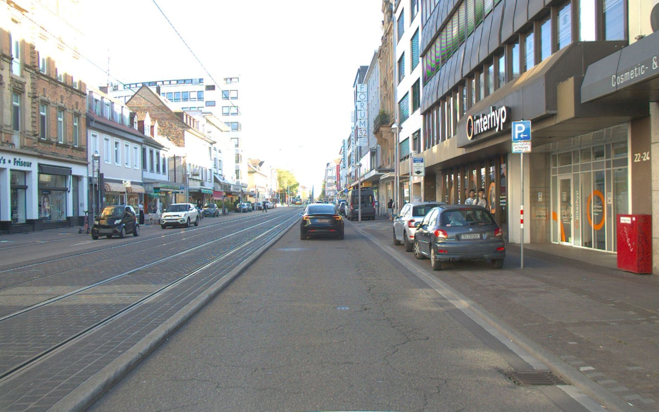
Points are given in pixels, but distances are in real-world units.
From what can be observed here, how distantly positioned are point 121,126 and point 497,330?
4679 centimetres

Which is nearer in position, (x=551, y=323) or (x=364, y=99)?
(x=551, y=323)

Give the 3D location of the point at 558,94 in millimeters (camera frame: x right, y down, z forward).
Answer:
(4788, -2233, 11711)

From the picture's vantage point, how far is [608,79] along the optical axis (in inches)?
380

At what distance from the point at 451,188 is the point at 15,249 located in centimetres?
1961

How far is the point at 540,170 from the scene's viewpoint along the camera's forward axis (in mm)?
18796

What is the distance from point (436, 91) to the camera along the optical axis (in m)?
30.5

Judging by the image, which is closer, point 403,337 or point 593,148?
point 403,337

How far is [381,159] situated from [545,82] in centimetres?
4630

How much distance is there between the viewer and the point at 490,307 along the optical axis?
8.30 m

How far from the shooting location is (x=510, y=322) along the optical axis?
23.9ft

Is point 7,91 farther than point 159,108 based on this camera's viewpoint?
No

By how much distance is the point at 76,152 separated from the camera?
3861cm

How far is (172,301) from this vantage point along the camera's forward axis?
27.5ft

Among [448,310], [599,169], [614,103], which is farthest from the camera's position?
[599,169]

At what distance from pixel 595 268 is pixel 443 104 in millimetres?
18683

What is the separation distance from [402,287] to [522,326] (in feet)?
11.8

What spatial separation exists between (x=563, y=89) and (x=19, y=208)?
101 feet

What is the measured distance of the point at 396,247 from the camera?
19089 millimetres

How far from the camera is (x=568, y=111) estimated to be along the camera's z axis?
11.3 metres

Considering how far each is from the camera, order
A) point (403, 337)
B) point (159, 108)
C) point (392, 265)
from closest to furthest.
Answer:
point (403, 337)
point (392, 265)
point (159, 108)

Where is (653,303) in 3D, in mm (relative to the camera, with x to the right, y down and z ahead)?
(4692, 1334, 8080)

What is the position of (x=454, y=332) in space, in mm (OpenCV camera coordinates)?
(1528, 1480, 6878)
